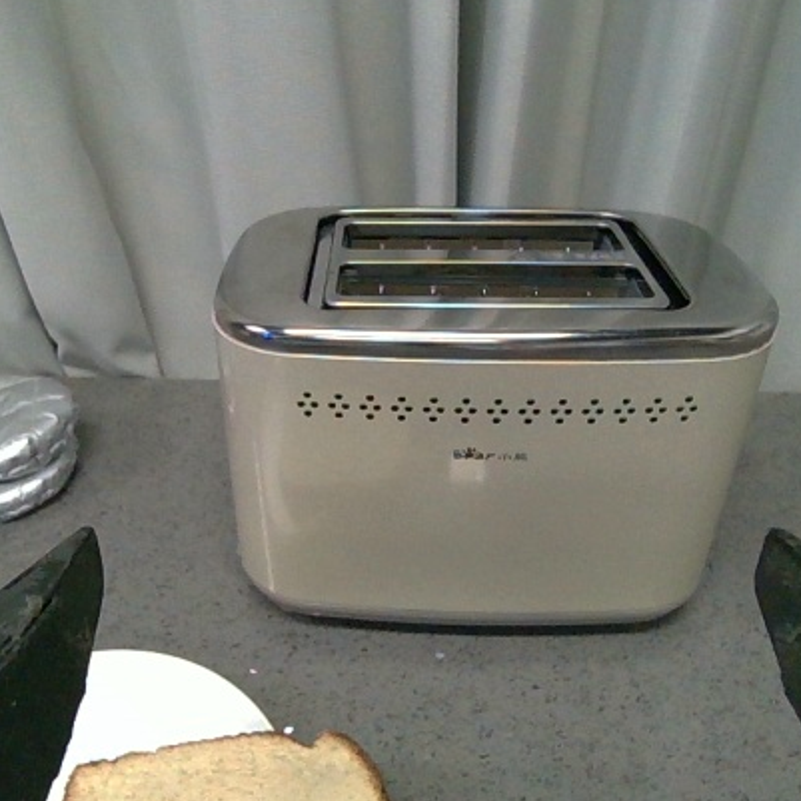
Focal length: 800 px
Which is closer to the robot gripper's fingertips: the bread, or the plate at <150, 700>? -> bread
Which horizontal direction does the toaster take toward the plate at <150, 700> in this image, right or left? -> left
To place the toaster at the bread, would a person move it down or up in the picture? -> down
